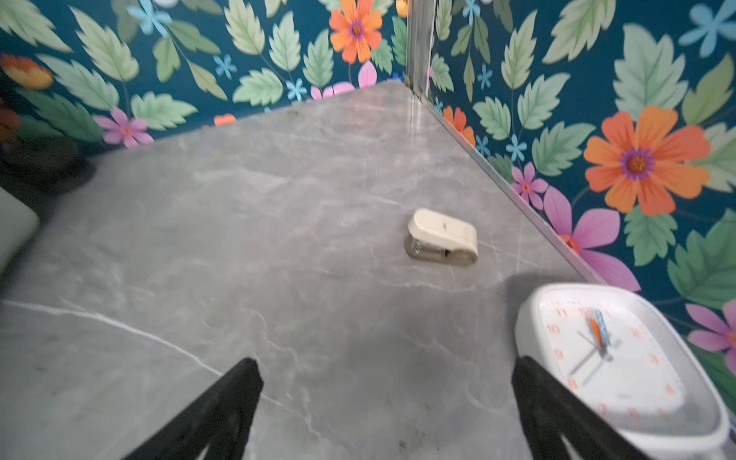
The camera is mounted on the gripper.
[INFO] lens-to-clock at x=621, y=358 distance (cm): 16.9
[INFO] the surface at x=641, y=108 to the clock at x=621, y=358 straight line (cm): 18.4
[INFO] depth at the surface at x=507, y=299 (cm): 22.3
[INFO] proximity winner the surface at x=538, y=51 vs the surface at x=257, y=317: surface at x=257, y=317
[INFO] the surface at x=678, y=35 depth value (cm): 17.8
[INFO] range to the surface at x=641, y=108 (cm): 20.9
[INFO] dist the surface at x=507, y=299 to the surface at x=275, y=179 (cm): 28.4
